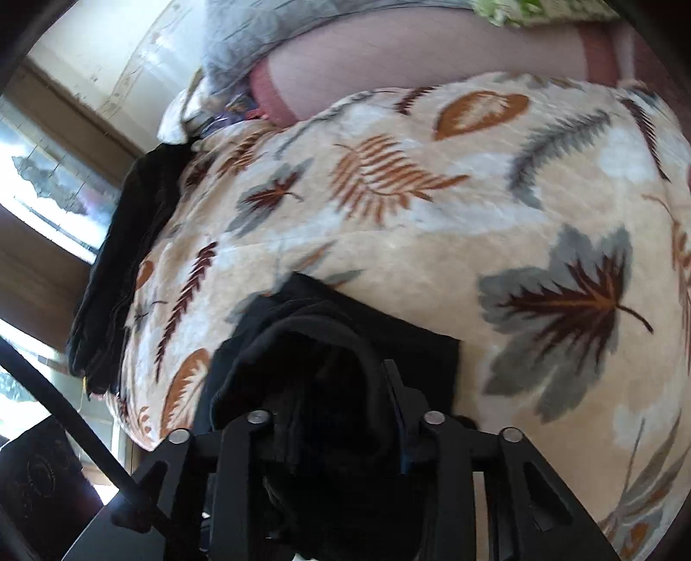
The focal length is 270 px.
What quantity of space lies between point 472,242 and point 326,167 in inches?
8.88

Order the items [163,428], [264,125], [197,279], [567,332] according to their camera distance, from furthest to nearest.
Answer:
[264,125] > [197,279] > [163,428] > [567,332]

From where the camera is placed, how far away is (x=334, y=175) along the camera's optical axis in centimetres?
31.3

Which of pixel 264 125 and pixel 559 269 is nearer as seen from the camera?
pixel 559 269

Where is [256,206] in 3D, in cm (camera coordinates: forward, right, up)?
(37.2, -12.9, 13.6)

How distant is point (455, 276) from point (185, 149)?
0.83m

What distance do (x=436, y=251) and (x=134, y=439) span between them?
57.7 cm

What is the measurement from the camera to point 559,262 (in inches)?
6.03

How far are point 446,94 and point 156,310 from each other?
0.59 m

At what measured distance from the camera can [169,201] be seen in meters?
0.56

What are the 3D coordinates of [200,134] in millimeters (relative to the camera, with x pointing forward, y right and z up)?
(581, -407, 470)

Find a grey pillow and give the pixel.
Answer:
(267, 26)

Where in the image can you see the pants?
(328, 388)

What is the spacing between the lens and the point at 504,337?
15.9 cm

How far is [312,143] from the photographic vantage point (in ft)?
1.24

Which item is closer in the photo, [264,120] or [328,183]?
[328,183]

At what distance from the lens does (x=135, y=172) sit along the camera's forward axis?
48.2 cm

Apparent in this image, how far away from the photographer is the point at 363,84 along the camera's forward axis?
1.262 ft

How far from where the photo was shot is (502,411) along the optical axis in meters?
0.14
